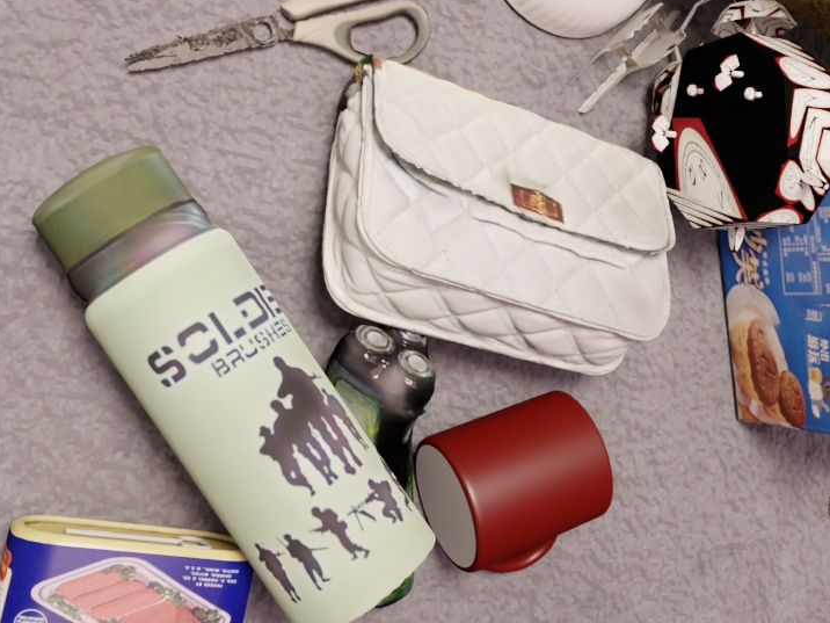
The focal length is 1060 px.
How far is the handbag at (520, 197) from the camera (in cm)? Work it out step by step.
Opposite edges: (327, 177), (669, 268)
Real size parallel to the image plane: about 19.0 cm
Apparent size = sqrt((669 - 327)^2 + (268 - 177)^2) = 354 px
Depth = focal length * real size / apparent size = 1060 * 19.0 / 354 = 56.9 cm
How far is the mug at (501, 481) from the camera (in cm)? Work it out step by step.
Opposite edges: (426, 520), (608, 452)
Real size parallel to the image plane: about 10.6 cm
Apparent size = sqrt((608 - 426)^2 + (520 - 452)^2) = 194 px
Depth = focal length * real size / apparent size = 1060 * 10.6 / 194 = 57.9 cm
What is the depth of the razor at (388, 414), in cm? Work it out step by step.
Opposite edges: (407, 331), (407, 495)
Real size parallel to the image plane: about 8.4 cm
Apparent size = 495 - 331 = 164 px
Depth = focal length * real size / apparent size = 1060 * 8.4 / 164 = 54.3 cm
